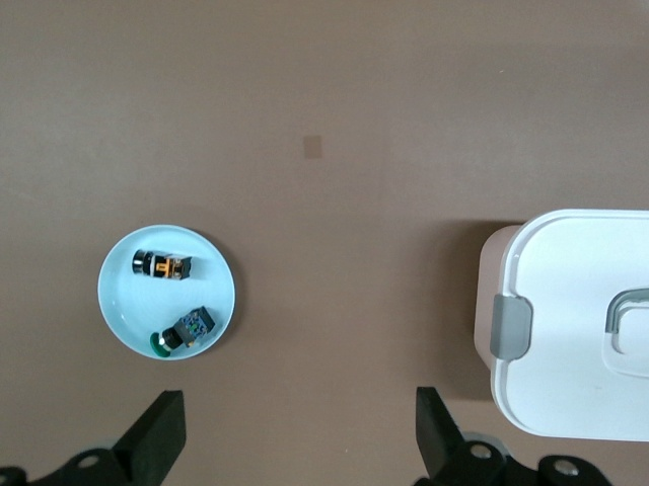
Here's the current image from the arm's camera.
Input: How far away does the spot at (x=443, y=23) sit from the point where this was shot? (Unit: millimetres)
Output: Somewhere near 504 mm.
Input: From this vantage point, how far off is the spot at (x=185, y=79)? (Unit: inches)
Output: Close to 20.3 in.
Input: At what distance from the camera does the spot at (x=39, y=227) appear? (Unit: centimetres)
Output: 54.0 cm, roughly.
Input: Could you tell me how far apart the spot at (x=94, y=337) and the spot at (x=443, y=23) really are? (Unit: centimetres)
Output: I'd say 64.1 cm.
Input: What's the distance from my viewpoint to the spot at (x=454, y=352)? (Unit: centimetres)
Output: The depth is 55.1 cm.
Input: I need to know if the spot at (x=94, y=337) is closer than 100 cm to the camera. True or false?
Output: True.
